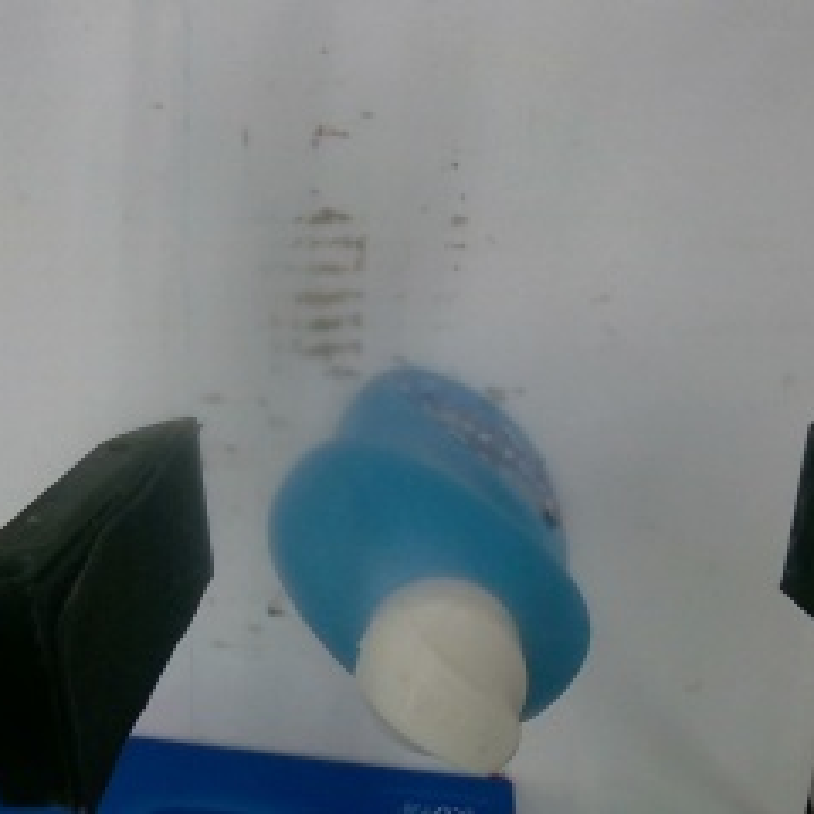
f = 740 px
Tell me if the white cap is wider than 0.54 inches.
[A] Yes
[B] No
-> A
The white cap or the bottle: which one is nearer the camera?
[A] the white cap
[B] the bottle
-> A
